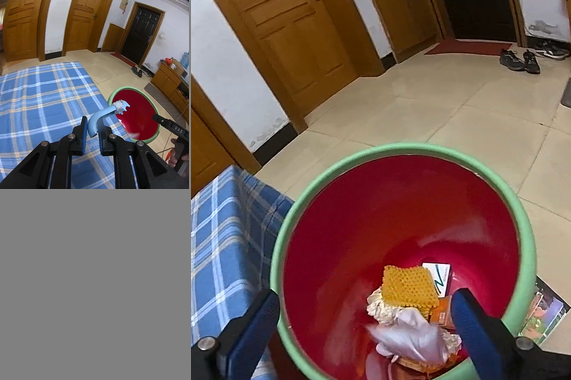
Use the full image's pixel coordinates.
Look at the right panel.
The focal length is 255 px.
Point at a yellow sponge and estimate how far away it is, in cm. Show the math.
Location: (407, 284)
Edges: (382, 277), (438, 297)
Size in pixels = sqrt((438 - 382)**2 + (297 - 277)**2) = 59 px
Physical size ~ 9.0 cm
Depth = focal length * physical size / size in pixels = 255 * 9.0 / 59 = 38.9 cm
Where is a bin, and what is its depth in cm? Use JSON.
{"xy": [525, 235], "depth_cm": 15.0}
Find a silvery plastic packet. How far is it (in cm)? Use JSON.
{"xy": [413, 338], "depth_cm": 30.3}
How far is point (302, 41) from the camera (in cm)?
157.8
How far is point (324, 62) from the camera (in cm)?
179.1
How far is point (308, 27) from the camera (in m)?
1.546
